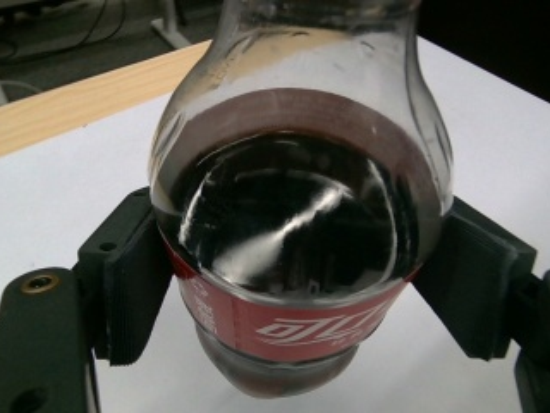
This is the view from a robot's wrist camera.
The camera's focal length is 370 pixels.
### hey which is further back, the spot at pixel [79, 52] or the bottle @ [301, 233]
spot at pixel [79, 52]

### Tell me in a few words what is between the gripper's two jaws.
a bottle of dark liquid

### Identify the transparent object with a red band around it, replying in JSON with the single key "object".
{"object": "bottle"}

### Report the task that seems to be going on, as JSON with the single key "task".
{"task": "gripping a bottle"}

